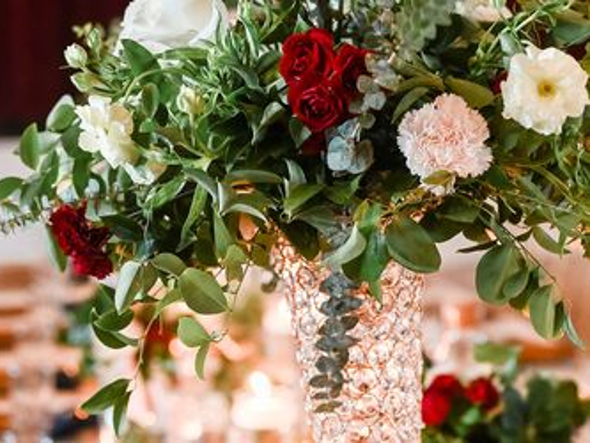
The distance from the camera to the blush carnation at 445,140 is 1.31 meters.
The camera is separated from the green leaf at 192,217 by 1.37 meters.
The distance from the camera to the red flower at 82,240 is 1.41 meters.
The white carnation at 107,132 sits 1.38 meters from the camera.
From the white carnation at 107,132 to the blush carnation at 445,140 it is 0.24 meters.
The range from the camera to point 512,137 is 1.35 meters.
